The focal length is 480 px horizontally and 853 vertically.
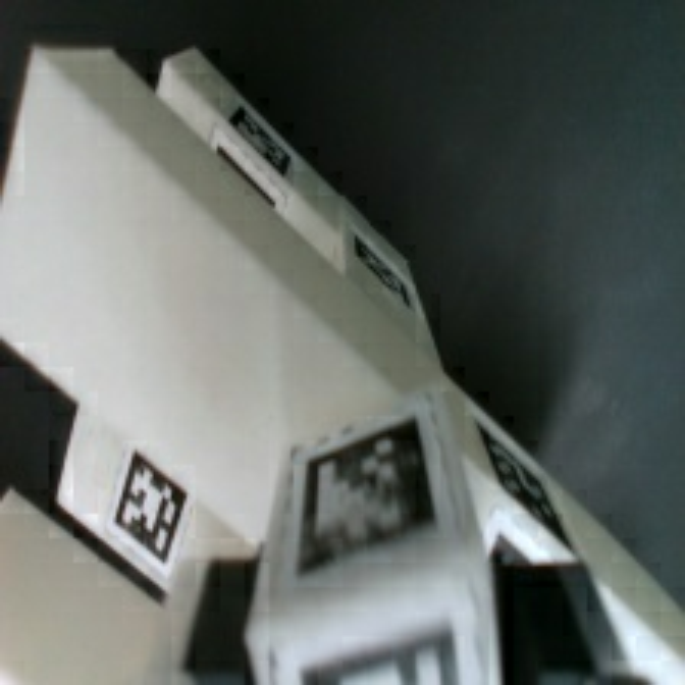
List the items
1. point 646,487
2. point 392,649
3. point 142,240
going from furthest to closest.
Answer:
point 646,487 > point 142,240 > point 392,649

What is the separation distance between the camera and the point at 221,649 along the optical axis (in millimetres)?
64

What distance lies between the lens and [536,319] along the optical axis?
0.644ft

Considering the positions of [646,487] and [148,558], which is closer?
[148,558]

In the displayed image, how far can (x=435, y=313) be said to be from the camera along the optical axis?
194 millimetres

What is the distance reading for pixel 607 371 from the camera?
7.92 inches

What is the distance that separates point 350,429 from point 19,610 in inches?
6.83

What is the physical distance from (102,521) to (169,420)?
103 millimetres

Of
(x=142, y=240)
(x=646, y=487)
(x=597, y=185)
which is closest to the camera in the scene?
(x=142, y=240)

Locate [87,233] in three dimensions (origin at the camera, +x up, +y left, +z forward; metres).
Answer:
(0.010, 0.045, 0.085)

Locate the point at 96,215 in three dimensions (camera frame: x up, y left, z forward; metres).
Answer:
(0.012, 0.044, 0.084)

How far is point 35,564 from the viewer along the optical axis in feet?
0.651

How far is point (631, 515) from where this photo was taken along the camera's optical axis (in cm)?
21.3

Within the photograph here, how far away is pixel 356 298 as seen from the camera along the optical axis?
4.41 inches

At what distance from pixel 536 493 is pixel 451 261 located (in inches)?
3.41

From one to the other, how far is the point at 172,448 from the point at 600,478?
186 millimetres

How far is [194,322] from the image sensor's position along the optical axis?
88 millimetres

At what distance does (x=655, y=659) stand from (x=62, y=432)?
0.206m

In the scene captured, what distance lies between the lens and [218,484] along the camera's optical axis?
9.4 centimetres

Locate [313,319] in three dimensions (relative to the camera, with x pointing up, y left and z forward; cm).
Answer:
(0.2, 0.6, 8.9)

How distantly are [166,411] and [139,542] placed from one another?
10.1 cm

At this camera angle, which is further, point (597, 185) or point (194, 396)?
point (597, 185)

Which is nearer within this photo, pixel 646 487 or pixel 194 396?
pixel 194 396
